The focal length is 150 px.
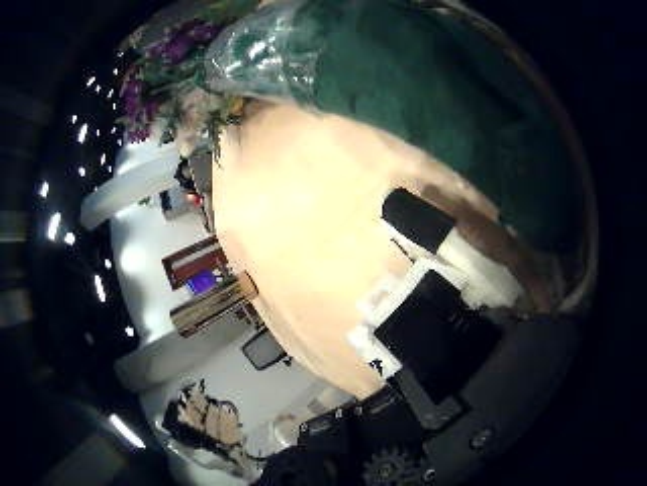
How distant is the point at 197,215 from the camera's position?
3.54 metres

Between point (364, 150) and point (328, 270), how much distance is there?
0.12m

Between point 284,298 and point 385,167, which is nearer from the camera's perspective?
point 385,167

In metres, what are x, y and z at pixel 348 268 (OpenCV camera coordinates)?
(0.027, 0.026, 0.137)

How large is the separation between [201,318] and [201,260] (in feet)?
13.93

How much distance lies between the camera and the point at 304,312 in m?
0.26

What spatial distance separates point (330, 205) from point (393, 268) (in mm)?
70

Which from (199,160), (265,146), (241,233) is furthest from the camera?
(199,160)

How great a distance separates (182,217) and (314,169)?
4897mm

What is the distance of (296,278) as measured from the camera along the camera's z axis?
8.69 inches

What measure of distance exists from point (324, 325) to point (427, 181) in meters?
0.23

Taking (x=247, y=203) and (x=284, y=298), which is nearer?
(x=247, y=203)

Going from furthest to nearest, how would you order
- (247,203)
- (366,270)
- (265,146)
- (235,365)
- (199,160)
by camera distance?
(199,160) → (235,365) → (247,203) → (265,146) → (366,270)

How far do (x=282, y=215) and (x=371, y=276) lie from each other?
4.85 inches

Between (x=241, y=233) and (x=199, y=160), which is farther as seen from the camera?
(x=199, y=160)

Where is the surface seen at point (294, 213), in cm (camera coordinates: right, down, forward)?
(-2.7, -2.8, 16.3)

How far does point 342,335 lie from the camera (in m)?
0.20

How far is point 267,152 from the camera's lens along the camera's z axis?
0.15 m

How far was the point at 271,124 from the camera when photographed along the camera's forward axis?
132 millimetres

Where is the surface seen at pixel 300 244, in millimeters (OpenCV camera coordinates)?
(-22, 5, 178)

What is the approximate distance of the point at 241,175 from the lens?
22.7cm

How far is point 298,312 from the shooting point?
0.28 meters

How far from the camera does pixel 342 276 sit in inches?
5.80
